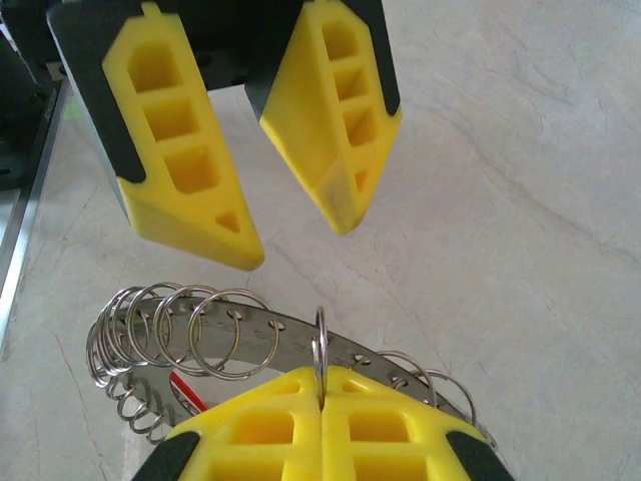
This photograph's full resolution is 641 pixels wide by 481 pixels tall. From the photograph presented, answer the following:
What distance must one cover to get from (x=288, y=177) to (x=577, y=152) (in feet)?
0.792

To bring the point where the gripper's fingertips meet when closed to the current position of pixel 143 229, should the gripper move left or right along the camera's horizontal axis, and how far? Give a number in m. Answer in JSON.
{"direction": "left", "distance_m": 0.043}

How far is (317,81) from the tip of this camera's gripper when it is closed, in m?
0.081

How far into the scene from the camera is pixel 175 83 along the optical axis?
0.303 feet

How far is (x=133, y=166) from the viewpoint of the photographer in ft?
0.281

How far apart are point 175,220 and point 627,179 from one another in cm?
35.5

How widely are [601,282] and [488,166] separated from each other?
0.384ft

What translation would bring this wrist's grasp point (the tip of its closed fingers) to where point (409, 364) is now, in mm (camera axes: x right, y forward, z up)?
(52, 132, -35)

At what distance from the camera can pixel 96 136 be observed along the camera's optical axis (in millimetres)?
85

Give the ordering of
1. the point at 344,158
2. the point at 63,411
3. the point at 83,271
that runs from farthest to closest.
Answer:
the point at 83,271 → the point at 63,411 → the point at 344,158

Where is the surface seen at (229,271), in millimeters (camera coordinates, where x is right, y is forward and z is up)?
(-57, 262, -19)

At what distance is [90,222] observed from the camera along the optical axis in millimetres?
287

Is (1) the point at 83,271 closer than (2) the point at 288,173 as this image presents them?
Yes

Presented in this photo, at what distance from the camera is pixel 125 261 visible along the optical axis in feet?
0.878

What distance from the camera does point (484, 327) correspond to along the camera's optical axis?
0.238 m

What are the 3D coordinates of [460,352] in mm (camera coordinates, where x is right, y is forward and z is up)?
(84, 229, -64)

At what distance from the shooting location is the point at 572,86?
14.95 inches

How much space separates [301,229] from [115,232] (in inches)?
5.28

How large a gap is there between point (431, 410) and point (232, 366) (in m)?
0.170

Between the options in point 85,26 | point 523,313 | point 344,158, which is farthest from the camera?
point 523,313

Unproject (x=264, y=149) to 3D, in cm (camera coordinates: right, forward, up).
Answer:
(-4.3, 33.1, 7.7)

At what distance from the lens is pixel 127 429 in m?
0.206

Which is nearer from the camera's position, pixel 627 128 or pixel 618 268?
pixel 618 268

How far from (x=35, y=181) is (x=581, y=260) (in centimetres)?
41.2

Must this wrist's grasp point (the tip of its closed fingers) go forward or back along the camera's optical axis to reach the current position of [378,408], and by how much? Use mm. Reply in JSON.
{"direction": "back", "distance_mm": 22}

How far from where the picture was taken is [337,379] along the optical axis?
83 mm
